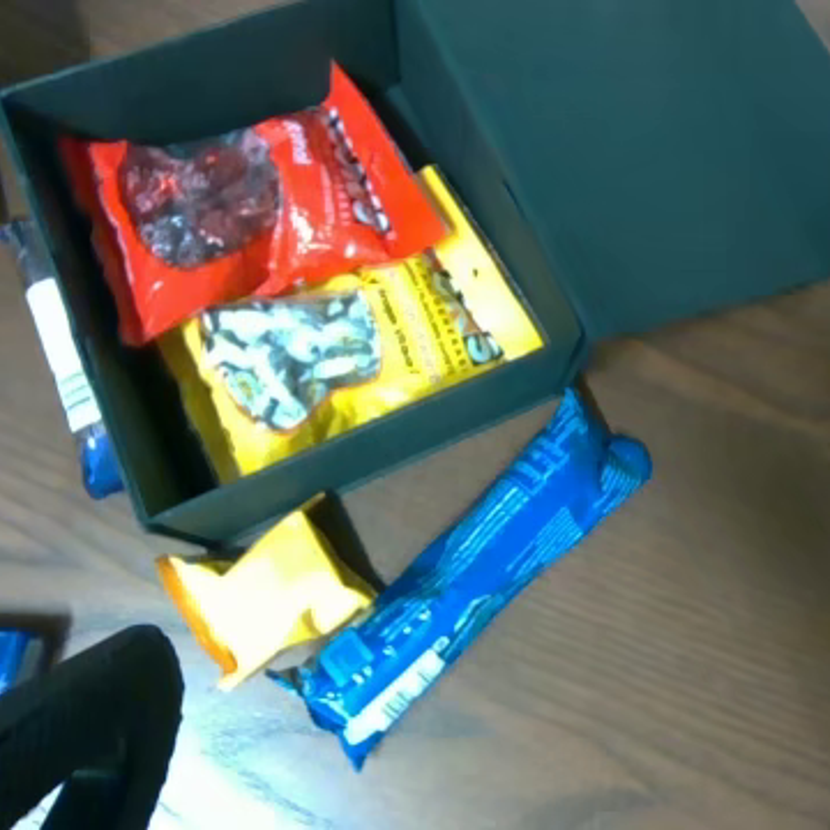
**Question:** If the image were spun half a turn in its own plane, would the blue packet located at column 582, row 469 lie to the right or left of the small yellow packet located at column 268, row 600?
**Answer:** left

**Question:** To start with the leftmost of the two items in the image, which should the arm pick up, the small yellow packet located at column 268, row 600 or the blue packet located at column 582, row 469?
**Answer:** the small yellow packet

